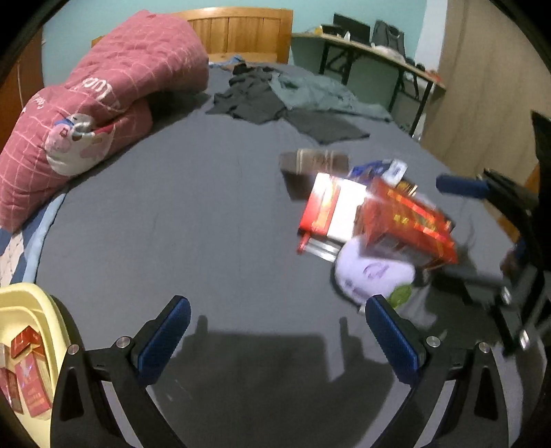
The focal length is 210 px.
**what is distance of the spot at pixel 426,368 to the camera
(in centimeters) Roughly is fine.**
5 cm.

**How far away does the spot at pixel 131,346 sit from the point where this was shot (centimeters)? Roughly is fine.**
6 cm.

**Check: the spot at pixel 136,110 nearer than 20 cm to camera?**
Nope.

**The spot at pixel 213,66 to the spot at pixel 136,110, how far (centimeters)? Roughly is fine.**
105 cm.

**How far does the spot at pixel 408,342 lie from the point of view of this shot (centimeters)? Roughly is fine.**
6 cm.

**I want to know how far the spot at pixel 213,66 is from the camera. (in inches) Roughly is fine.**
37 in.

